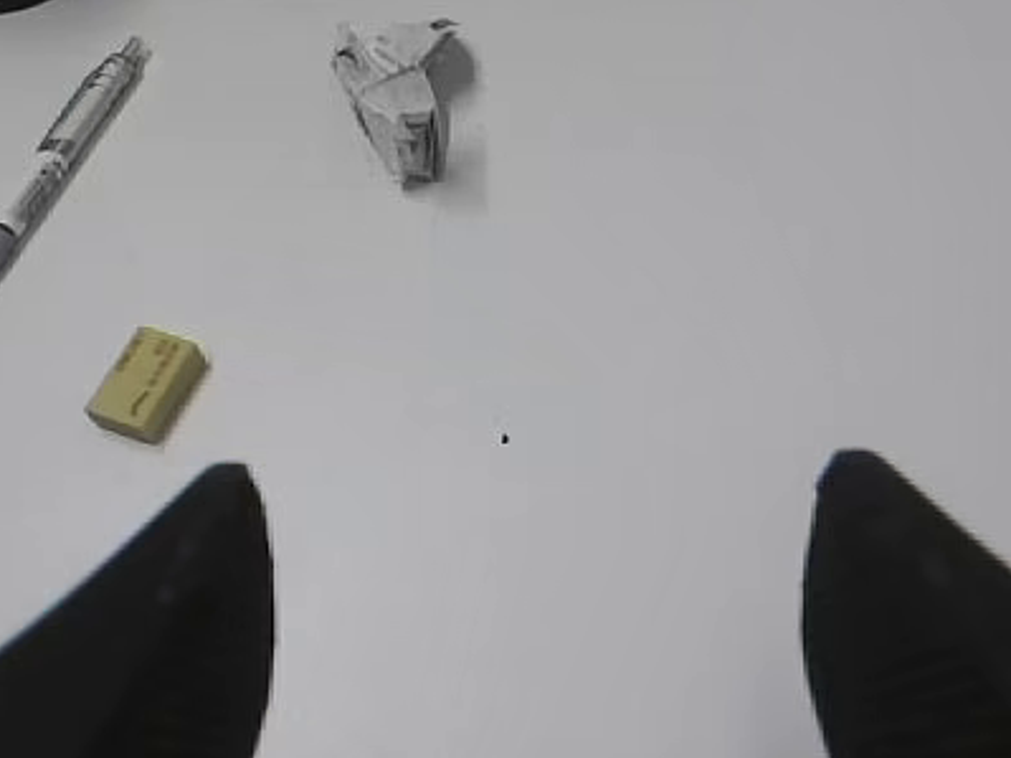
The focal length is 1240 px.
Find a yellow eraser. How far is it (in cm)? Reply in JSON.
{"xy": [140, 396], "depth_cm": 36.4}
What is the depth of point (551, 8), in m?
0.459
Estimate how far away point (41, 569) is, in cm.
34.8
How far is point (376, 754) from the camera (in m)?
0.316
